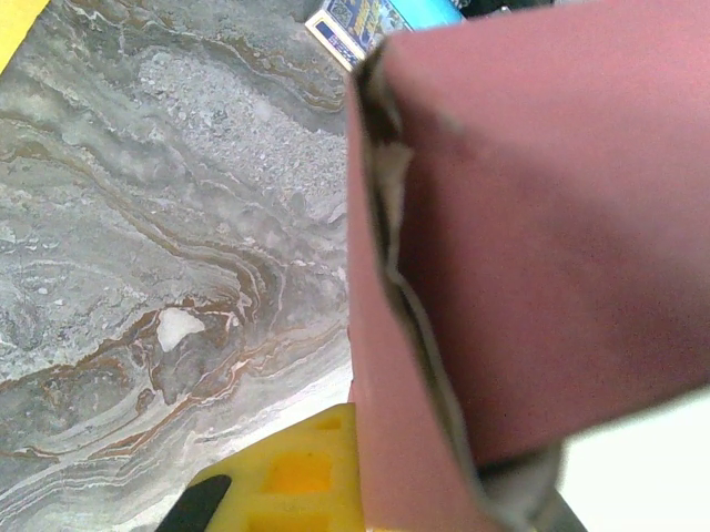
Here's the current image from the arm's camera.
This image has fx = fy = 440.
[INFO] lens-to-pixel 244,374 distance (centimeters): 22.1
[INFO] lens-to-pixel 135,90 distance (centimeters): 19.8
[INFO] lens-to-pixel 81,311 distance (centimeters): 17.5
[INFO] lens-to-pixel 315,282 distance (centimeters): 25.8
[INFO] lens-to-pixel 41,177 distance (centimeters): 17.0
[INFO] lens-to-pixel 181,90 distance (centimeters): 21.3
